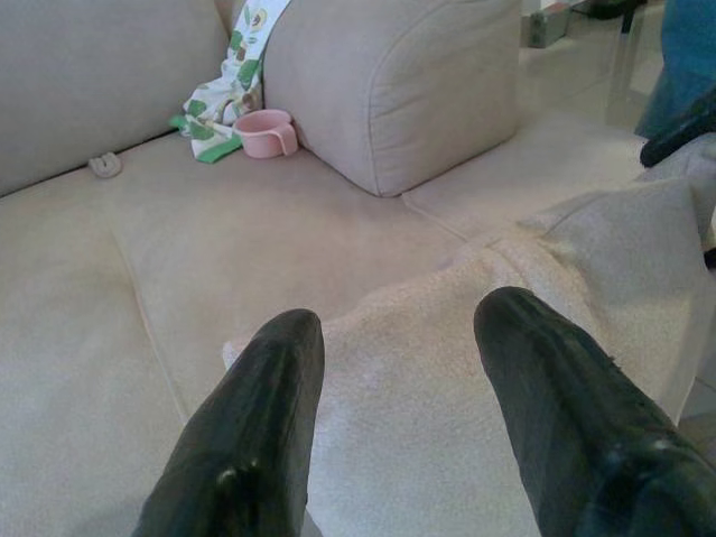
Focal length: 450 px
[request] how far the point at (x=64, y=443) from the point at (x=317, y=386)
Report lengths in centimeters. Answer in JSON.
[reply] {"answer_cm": 33.1}
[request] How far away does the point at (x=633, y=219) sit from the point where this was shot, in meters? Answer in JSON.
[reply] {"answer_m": 0.229}
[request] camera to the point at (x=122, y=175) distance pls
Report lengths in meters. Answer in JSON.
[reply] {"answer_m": 0.636}
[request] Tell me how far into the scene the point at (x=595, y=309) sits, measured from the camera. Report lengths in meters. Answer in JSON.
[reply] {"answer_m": 0.213}
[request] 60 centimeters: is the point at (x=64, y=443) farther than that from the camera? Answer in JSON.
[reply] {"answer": false}
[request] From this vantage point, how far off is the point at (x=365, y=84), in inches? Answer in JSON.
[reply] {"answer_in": 17.1}
